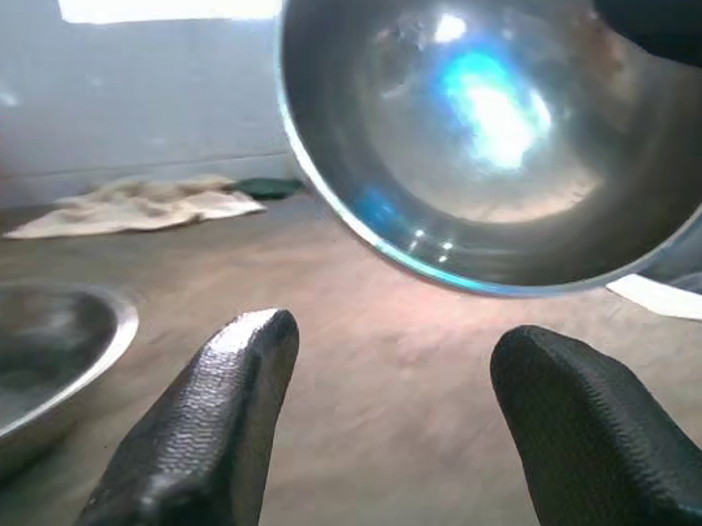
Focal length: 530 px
In the comparison between the held bowl located at (499,114) and the shallow dish located at (18,374), the closer to the camera is the held bowl.
Comparing the spot at pixel (237,257) with the spot at pixel (224,408), the object at greater depth is the spot at pixel (237,257).
The range from the camera to the spot at pixel (310,65) is 18 cm.
